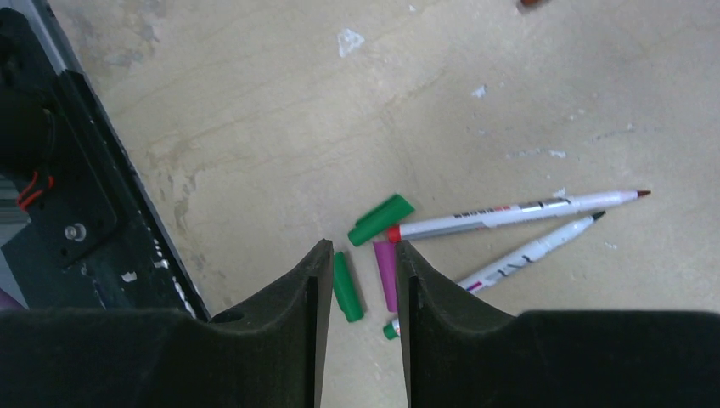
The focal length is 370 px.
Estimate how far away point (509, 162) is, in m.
0.203
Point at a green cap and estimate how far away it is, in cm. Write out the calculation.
Location: (396, 208)
Opposite edges: (350, 239), (406, 201)
Span in the image = √((406 - 350)² + (239 - 201)²) = 68 px
Actual span ≈ 4.0 cm
Distance = focal length × actual span / span in the image = 370 × 4.0 / 68 = 21.8 cm
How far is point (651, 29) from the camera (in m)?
0.185
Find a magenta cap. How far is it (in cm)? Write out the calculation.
Location: (383, 246)
Opposite edges: (383, 241), (388, 309)
Span in the image = √((388 - 383)² + (309 - 241)²) = 68 px
Actual span ≈ 4.0 cm
Distance = focal length × actual span / span in the image = 370 × 4.0 / 68 = 21.8 cm
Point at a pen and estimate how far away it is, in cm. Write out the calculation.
Location: (493, 217)
Opposite edges: (388, 235), (649, 191)
Span in the image = √((649 - 388)² + (235 - 191)²) = 265 px
Actual span ≈ 13.6 cm
Distance = focal length × actual span / span in the image = 370 × 13.6 / 265 = 19.0 cm
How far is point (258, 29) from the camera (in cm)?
24.0
